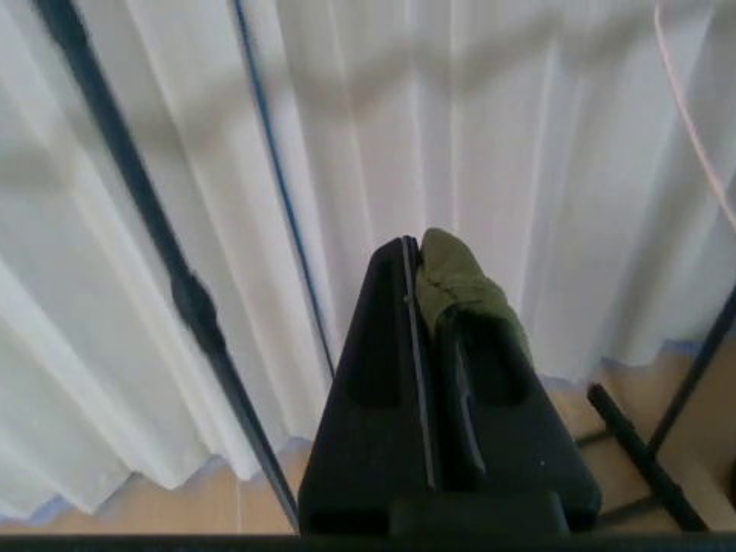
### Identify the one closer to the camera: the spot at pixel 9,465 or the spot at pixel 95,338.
spot at pixel 95,338

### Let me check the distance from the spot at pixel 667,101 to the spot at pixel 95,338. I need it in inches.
39.2

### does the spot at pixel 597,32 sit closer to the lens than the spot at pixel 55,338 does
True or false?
true

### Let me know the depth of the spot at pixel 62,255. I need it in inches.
28.6

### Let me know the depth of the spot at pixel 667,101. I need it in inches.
29.3

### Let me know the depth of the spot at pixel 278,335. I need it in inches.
37.2

